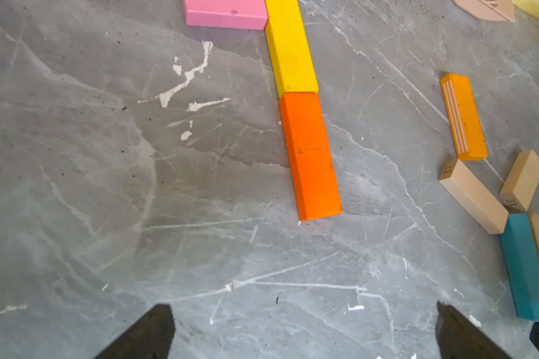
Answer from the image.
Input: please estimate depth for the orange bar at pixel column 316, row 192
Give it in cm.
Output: 19.1 cm
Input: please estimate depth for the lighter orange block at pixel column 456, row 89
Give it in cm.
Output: 28.5 cm
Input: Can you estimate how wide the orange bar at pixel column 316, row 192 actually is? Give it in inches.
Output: 1.2 in
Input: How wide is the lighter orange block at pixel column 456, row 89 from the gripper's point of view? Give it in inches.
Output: 1.2 in
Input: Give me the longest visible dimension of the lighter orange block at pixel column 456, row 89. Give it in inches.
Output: 3.5 in
